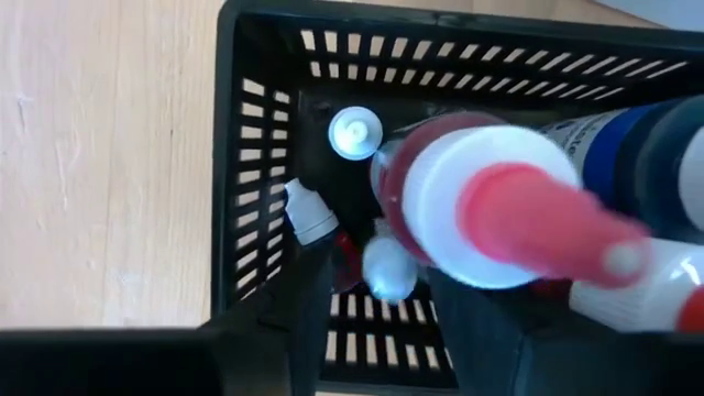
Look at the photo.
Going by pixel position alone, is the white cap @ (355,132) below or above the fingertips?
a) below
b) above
b

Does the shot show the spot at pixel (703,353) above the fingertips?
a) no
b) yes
a

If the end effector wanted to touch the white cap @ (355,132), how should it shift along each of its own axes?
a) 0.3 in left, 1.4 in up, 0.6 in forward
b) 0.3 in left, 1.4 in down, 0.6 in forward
a

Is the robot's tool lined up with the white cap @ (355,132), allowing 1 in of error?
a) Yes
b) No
b

